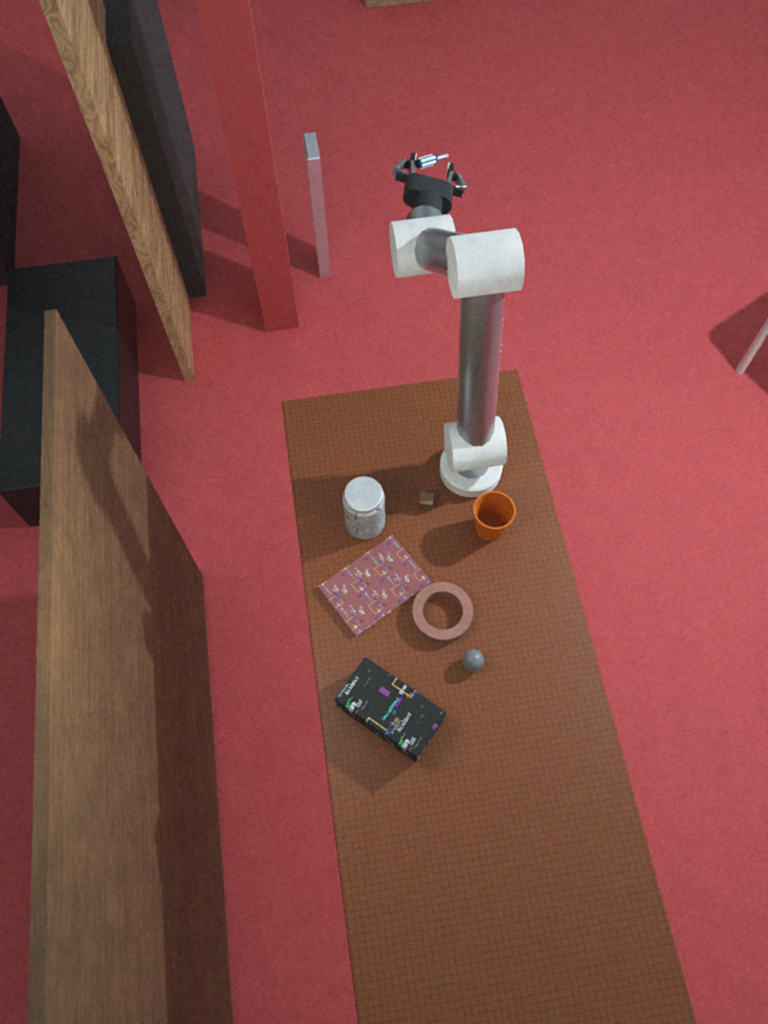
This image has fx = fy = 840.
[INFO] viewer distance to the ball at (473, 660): 5.0 ft.
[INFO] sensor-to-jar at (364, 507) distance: 5.1 ft.
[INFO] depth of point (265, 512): 8.9 ft.
